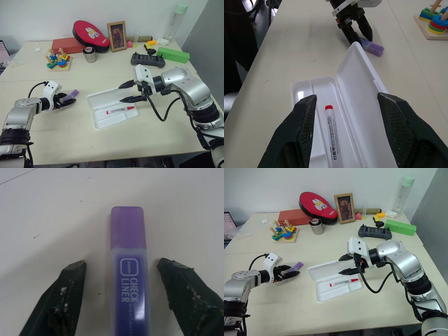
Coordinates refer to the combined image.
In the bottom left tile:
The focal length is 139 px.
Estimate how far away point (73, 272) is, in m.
0.081
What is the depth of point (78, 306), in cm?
8.4
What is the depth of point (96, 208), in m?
0.122
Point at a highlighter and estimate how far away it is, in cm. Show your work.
Position in the image: (127, 238)
Opposite edges: (111, 271), (147, 271)
Span in the image = 147 - 111 = 36 px
Actual span ≈ 2.3 cm
Depth = focal length · actual span / span in the image = 139 · 2.3 / 36 = 8.9 cm
